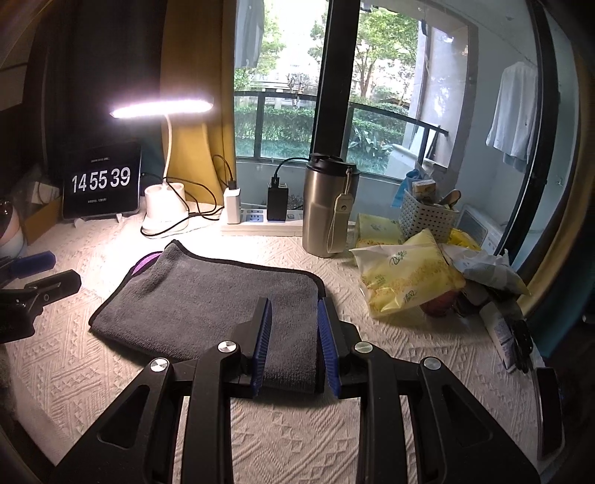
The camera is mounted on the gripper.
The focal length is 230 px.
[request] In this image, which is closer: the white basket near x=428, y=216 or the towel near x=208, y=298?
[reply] The towel
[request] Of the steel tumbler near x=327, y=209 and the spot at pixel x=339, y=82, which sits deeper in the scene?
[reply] The spot at pixel x=339, y=82
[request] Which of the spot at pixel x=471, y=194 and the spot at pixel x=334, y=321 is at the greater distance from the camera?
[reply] The spot at pixel x=471, y=194
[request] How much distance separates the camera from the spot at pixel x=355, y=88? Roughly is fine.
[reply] 1879 millimetres
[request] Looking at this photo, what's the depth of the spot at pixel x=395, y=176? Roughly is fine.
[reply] 2222 millimetres
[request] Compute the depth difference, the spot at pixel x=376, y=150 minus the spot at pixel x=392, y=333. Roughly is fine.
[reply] 1874 millimetres
